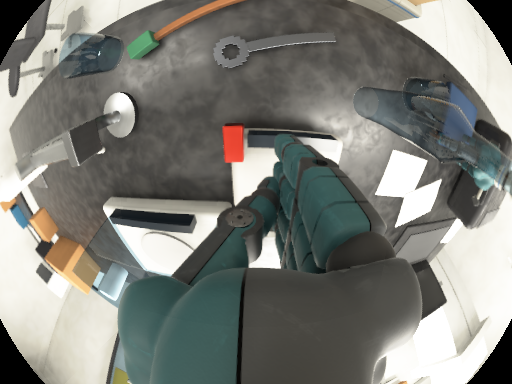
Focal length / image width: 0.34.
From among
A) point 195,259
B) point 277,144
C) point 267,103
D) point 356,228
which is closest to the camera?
point 356,228

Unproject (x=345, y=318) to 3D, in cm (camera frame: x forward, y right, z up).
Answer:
(2.3, 1.7, -2.4)

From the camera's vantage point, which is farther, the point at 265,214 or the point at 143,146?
the point at 143,146

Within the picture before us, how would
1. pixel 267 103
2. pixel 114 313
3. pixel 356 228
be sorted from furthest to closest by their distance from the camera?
pixel 114 313 > pixel 267 103 > pixel 356 228

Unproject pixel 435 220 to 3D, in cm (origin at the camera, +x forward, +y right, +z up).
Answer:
(49.2, 86.0, -13.7)

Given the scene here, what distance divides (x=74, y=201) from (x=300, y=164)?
89.8 cm

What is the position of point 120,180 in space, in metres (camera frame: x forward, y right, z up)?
(0.394, -0.396, 0.034)

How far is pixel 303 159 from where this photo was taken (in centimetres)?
9.9

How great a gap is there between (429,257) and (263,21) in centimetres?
154.6

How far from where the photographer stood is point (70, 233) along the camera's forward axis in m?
0.609

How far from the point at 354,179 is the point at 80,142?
495mm

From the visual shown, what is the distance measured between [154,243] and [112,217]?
0.149 meters

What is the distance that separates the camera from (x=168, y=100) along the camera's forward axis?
286 mm

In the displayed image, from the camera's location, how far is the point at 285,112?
30.5 centimetres

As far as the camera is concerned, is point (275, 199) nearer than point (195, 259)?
No

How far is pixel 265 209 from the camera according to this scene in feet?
0.416

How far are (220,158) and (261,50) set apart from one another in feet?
0.781

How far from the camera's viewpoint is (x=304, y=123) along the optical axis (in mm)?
316

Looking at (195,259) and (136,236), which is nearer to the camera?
(195,259)

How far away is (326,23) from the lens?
7.56 inches

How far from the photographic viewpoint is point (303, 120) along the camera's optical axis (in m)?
0.313

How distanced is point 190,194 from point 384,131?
0.505 meters

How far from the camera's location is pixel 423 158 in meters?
0.335
